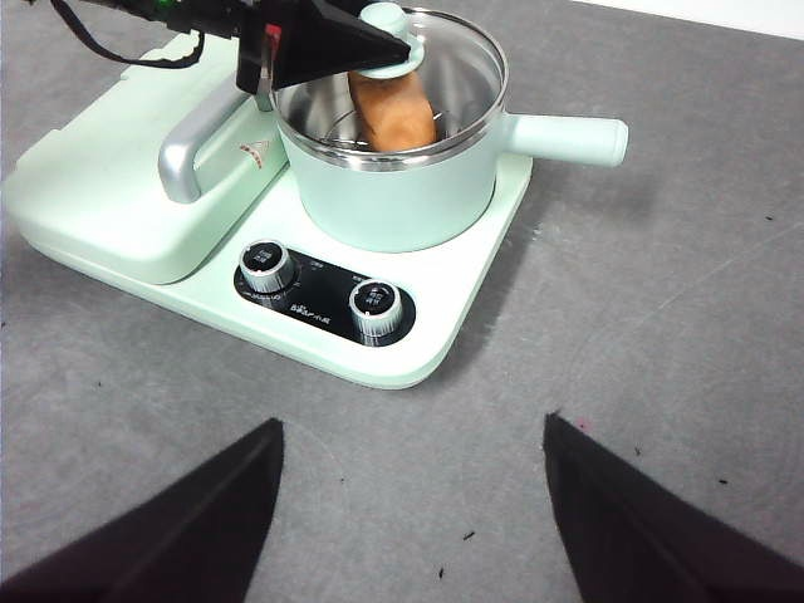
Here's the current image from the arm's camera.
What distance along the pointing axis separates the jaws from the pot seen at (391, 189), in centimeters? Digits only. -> 25.3
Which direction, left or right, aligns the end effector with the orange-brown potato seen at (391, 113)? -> left
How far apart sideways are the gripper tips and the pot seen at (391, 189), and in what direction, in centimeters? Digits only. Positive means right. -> -1.3
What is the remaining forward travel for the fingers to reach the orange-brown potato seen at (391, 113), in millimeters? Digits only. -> 293
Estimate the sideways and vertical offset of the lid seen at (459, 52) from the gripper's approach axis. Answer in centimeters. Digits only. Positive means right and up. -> [3.4, 9.0]
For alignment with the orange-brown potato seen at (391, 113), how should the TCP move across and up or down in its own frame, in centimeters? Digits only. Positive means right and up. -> [-1.4, 5.1]
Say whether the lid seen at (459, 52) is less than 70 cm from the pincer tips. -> yes
